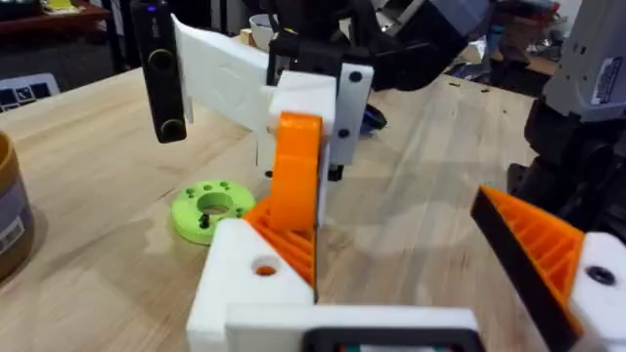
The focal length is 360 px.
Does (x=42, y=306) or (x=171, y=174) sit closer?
(x=42, y=306)

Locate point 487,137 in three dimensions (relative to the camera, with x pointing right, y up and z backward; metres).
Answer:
(0.324, 0.077, -0.650)

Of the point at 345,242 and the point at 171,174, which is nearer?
the point at 345,242

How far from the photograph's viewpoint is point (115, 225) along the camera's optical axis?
37.4 centimetres

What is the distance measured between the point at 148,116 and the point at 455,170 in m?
0.486

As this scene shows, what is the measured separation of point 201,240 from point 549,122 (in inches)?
15.75

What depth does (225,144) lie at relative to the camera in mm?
525

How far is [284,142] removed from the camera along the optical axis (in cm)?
15.6

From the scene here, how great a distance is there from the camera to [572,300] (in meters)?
0.138

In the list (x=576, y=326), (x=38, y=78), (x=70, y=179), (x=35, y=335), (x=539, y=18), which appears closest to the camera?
(x=576, y=326)

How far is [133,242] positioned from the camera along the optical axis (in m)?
0.359

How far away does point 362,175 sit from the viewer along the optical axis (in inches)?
19.75

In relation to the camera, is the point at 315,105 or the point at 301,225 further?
the point at 315,105

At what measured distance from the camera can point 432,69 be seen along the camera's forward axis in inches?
12.43

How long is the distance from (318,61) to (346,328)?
151 millimetres

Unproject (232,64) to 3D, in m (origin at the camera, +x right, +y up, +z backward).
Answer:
(-0.055, 0.082, -0.254)

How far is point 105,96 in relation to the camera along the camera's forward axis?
0.604 m

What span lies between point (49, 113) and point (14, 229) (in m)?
0.311

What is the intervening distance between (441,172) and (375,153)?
103 mm

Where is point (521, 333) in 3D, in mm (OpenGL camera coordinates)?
(196, -143, -330)

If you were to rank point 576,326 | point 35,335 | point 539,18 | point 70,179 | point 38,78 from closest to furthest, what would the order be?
point 576,326, point 35,335, point 70,179, point 38,78, point 539,18

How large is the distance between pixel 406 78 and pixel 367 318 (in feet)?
0.858

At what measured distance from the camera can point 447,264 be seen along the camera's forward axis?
38.7 cm
